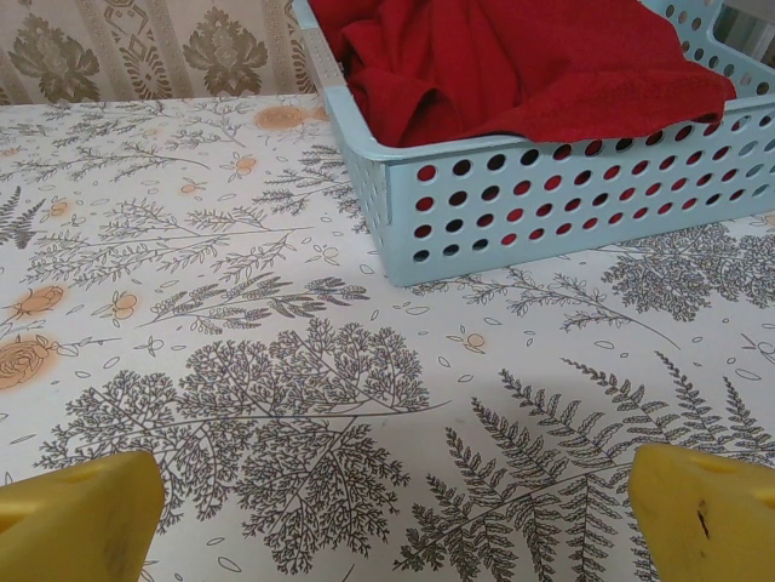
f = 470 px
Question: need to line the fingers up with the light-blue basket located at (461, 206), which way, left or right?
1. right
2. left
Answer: 1

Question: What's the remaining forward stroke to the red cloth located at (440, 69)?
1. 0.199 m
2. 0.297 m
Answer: 1

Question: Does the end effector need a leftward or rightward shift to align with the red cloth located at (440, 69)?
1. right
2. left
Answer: 1

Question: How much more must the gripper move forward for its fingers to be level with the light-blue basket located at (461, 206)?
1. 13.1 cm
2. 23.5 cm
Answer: 1

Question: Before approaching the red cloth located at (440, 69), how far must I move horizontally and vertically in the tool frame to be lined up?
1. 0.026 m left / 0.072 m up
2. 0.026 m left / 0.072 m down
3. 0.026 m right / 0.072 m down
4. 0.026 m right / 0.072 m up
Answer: 4

